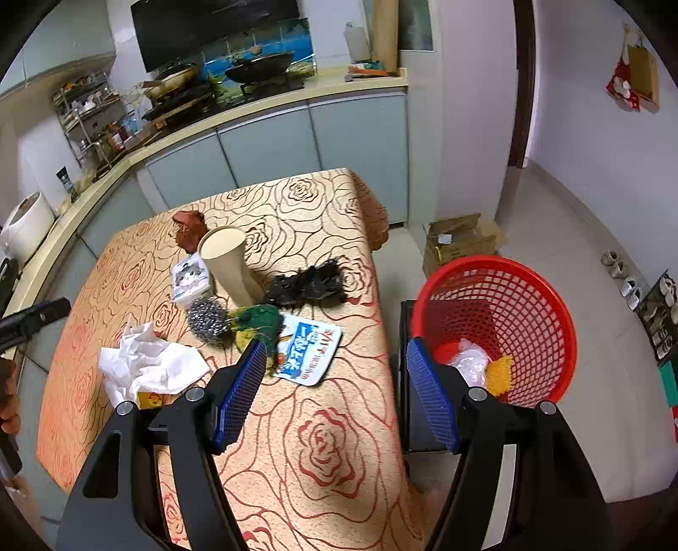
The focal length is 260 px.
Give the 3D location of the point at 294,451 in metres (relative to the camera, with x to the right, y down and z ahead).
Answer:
(-0.036, 0.146, 0.184)

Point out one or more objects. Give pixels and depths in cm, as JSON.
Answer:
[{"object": "red basket", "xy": [530, 296], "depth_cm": 27.4}]

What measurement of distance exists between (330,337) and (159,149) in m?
1.058

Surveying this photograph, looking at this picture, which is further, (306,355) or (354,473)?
(306,355)

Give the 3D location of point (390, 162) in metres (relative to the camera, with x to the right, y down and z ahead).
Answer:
(0.230, -0.496, 1.030)

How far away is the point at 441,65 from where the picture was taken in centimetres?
51.3

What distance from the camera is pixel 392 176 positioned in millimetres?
1085

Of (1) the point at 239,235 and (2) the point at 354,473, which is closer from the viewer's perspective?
(2) the point at 354,473

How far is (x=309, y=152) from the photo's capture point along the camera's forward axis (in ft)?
3.106

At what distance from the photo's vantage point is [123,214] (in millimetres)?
757

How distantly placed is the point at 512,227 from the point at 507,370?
129.0cm

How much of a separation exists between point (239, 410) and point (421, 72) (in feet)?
3.166

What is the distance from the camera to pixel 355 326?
0.839ft

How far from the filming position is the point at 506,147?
0.721 m

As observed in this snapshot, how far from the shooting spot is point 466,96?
1.918ft

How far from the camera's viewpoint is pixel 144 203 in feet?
2.995

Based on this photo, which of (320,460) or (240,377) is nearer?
(240,377)

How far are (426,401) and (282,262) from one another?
0.273 metres
